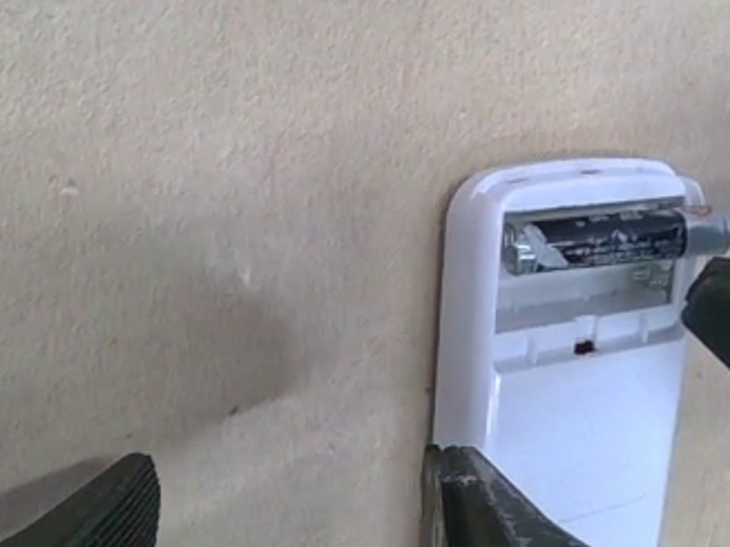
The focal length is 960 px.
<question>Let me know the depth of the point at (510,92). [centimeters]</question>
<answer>About 17.6 cm.</answer>
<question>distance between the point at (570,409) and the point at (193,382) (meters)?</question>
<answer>About 0.071 m.</answer>
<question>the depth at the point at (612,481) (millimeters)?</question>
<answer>About 191 mm.</answer>
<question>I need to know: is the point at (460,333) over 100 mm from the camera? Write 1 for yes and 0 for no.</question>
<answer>1</answer>
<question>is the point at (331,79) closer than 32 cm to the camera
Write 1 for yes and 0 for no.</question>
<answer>1</answer>
